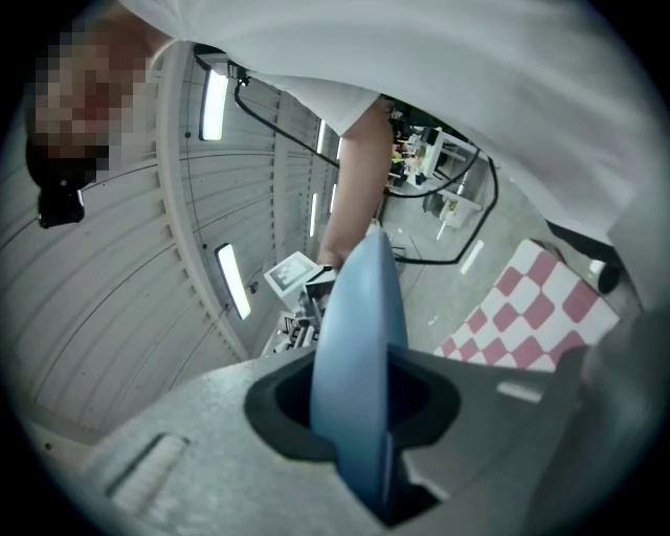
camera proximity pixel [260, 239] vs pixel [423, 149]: pixel [423, 149]
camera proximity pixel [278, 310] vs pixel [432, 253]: pixel [432, 253]
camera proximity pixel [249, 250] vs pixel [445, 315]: pixel [445, 315]
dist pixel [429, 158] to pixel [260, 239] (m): 2.70
